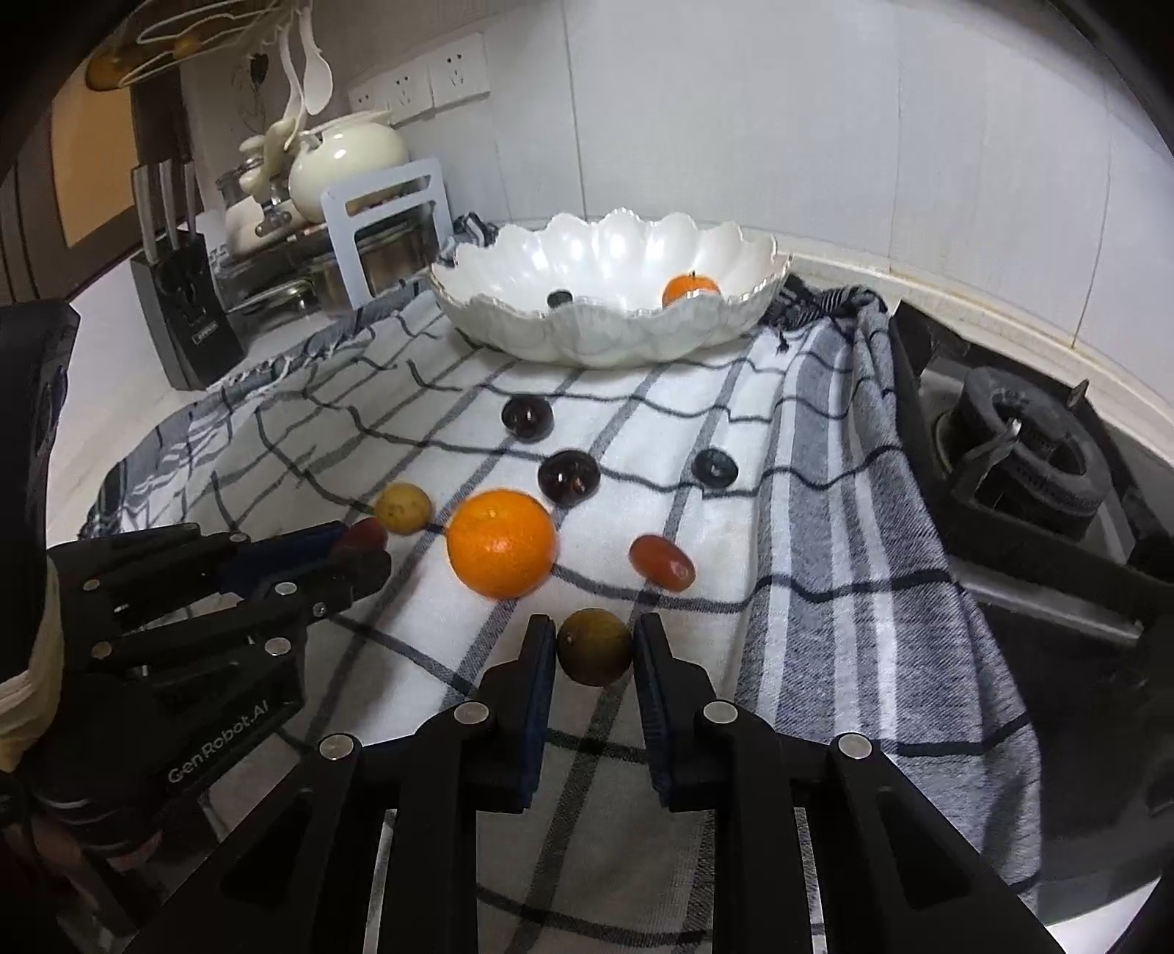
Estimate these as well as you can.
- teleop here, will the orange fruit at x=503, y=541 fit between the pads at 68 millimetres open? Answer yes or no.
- yes
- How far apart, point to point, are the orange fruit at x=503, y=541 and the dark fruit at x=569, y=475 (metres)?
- Around 0.052 metres, point to point.
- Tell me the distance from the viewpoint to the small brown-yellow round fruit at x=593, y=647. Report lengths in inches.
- 4.4 inches from the camera.
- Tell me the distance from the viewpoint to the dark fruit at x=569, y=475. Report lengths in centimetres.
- The depth is 20.1 centimetres.
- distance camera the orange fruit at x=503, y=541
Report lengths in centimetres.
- I'd say 16.2 centimetres.
